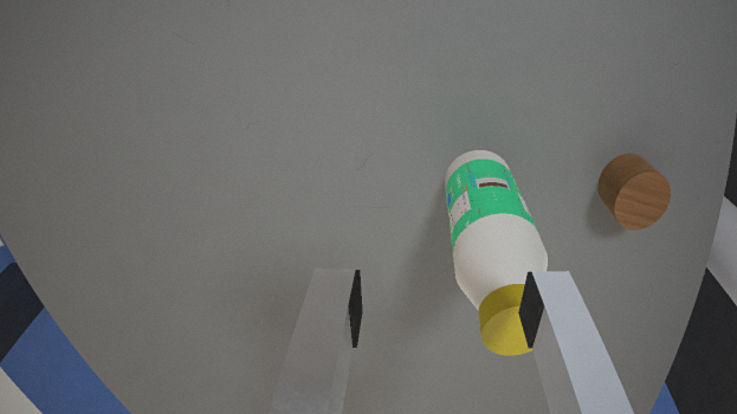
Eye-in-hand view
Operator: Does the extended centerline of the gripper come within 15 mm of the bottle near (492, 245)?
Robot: No.
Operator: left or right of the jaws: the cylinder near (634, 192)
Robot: Right.
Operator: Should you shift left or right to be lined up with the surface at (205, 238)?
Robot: Left.
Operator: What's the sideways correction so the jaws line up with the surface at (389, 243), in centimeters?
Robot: Left by 2.6 cm.
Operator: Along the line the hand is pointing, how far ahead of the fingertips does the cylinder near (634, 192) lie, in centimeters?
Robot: Roughly 12.8 cm.
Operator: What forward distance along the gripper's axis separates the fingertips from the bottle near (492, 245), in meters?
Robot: Roughly 0.057 m.
